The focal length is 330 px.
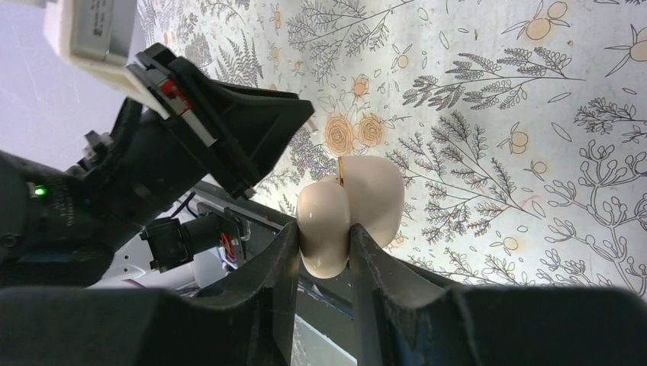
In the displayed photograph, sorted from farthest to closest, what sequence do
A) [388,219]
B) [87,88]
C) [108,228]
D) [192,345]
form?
[87,88] → [108,228] → [388,219] → [192,345]

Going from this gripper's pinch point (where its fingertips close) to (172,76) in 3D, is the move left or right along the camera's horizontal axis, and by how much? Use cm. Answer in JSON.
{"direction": "left", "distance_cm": 8.4}

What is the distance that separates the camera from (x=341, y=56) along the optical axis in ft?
0.95

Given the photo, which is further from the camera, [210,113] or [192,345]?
[210,113]

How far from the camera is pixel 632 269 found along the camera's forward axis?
0.561 feet

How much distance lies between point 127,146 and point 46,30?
0.07m

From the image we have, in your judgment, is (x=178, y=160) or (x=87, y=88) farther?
(x=87, y=88)

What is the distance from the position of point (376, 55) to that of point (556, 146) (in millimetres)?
144

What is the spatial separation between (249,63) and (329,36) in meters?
0.15

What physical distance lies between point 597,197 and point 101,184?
0.908ft

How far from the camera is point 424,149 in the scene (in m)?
0.25

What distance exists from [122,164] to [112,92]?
683 millimetres

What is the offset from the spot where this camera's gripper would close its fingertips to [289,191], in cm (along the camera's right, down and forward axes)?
(-4.6, -1.2, 26.5)

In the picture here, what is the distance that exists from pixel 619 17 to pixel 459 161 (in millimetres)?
108

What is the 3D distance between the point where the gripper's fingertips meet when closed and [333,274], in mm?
21

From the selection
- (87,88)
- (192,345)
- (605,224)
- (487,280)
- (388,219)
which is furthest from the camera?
(87,88)

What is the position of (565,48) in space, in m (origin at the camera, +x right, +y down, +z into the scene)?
(0.124, -0.072, 0.169)

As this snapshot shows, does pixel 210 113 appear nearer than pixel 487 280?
Yes

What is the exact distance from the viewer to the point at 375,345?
0.07 metres

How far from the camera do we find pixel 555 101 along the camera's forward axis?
178mm

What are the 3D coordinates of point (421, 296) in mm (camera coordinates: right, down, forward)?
(11, 13, 39)

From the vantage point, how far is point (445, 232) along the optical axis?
0.830 feet

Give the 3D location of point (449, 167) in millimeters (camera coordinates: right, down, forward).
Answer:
(88, -14, 237)

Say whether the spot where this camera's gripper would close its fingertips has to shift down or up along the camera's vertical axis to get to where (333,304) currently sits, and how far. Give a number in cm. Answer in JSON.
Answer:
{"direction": "down", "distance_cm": 12.4}

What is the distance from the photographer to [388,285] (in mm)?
75

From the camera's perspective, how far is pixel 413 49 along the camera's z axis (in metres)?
0.23

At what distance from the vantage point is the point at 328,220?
128 millimetres
